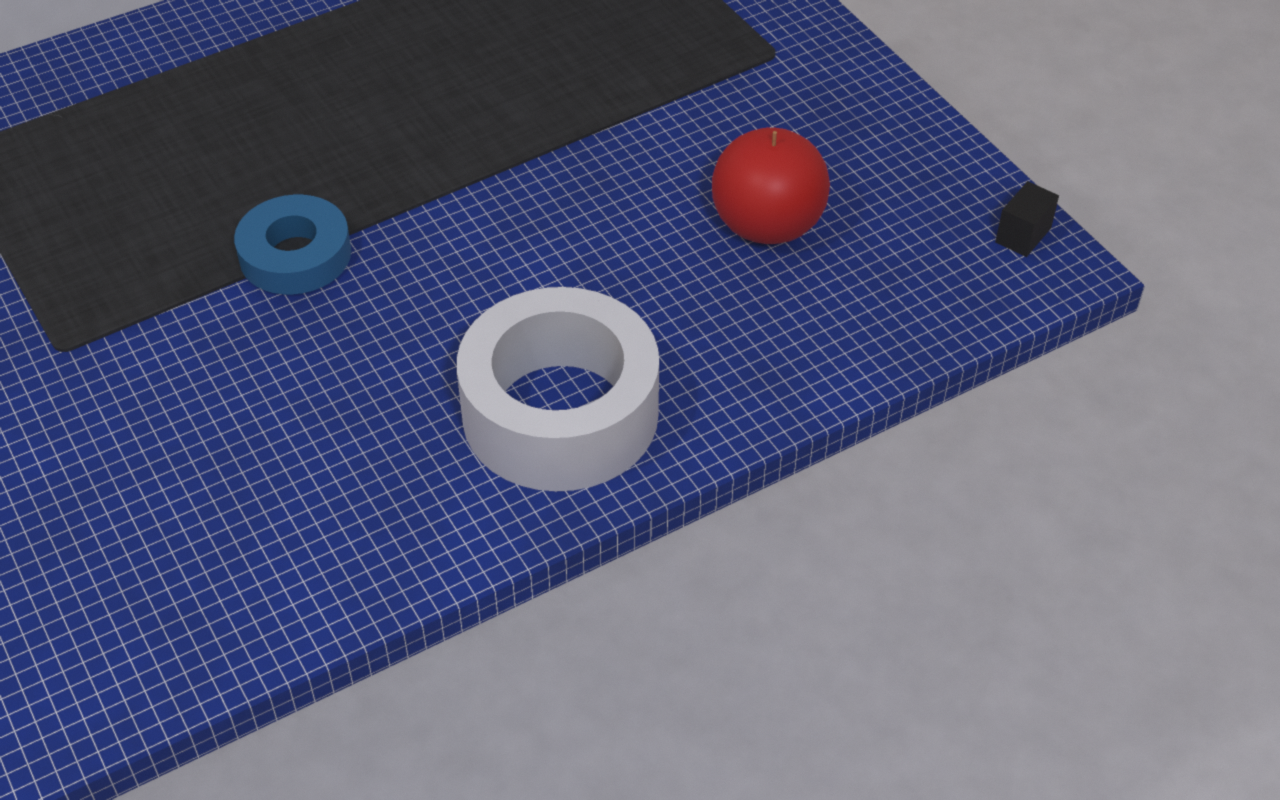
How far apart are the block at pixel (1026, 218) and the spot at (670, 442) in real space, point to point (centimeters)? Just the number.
27.8

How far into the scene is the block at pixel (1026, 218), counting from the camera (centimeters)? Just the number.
111.7

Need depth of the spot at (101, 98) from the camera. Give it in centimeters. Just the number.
123.1

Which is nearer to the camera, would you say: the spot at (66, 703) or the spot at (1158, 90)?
spot at (66, 703)

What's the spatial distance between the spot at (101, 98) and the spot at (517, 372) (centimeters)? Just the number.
39.6

